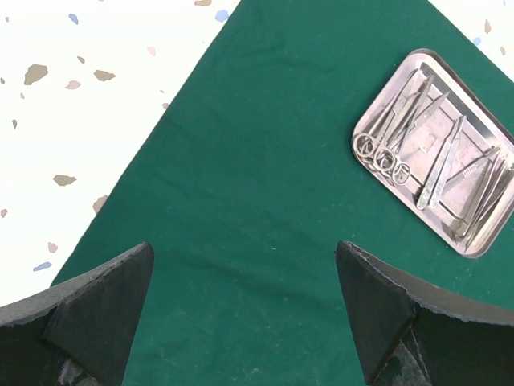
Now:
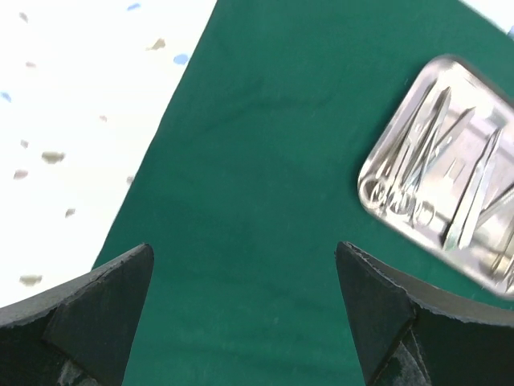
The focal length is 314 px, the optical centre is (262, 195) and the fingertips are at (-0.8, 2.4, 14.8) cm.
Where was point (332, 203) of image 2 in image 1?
[331, 151]
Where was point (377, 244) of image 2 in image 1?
[364, 193]
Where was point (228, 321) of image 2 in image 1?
[232, 242]
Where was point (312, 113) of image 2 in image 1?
[321, 75]
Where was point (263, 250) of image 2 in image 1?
[269, 183]
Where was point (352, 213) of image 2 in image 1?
[346, 162]
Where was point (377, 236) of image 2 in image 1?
[364, 186]
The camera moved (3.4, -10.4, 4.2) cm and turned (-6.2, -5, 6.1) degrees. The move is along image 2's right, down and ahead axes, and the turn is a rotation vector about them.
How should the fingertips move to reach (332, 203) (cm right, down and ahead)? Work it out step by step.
Match in image 1: (331, 151)
Lens distortion: small
Corrected for the turn = (331, 151) rotated by (6.2, 5, -6.1) degrees = (355, 105)
Disparity in y = 105 - 203 = -98 px
Pixels from centre = 105 - 195 = -90 px
Depth = (focal length × move down - pixels from centre × move ahead) / disparity = (314 × (-10.4) - (-90) × 4.2) / (-98) = (-3265.6 - (-378)) / (-98) = -2887.6 / (-98) = 29.5 cm
Right of the camera = (x - centre x) × depth / focal length = (332 - 262) × 29.5 / 314 = 6.6 cm
Down from the camera = (y - centre y) × depth / focal length = (203 - 195) × 29.5 / 314 = 0.8 cm
Offset = (right, down, depth) - fingertips = (6.6, 0.8, 29.5) - (-0.8, 2.4, 14.8) = (7.4, -1.6, 14.7) cm
Between the fingers? no
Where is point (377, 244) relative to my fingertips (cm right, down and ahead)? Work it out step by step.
Match in image 1: (364, 193)
Lens distortion: small
Corrected for the turn = (364, 193) rotated by (6.2, 5, -6.1) degrees = (394, 145)
Disparity in y = 145 - 244 = -99 px
Pixels from centre = 145 - 195 = -50 px
Depth = (focal length × move down - pixels from centre × move ahead) / disparity = (314 × (-10.4) - (-50) × 4.2) / (-99) = (-3265.6 - (-210)) / (-99) = -3055.6 / (-99) = 30.9 cm
Right of the camera = (x - centre x) × depth / focal length = (377 - 262) × 30.9 / 314 = 11.3 cm
Down from the camera = (y - centre y) × depth / focal length = (244 - 195) × 30.9 / 314 = 4.8 cm
Offset = (right, down, depth) - fingertips = (11.3, 4.8, 30.9) - (-0.8, 2.4, 14.8) = (12.1, 2.4, 16.1) cm
Between the fingers? no
